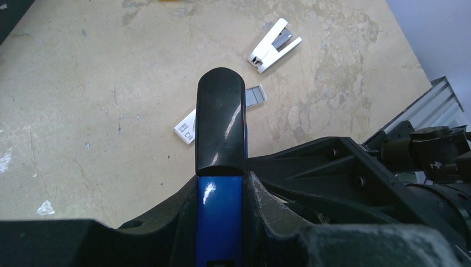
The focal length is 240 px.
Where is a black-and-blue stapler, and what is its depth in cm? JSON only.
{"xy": [220, 122], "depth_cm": 12.5}
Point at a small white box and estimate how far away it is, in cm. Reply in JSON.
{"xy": [185, 128], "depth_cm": 33.6}
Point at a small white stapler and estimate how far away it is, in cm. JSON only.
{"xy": [273, 45], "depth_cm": 40.2}
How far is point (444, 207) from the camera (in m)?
0.149
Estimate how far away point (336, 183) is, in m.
0.150
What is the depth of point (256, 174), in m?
0.151
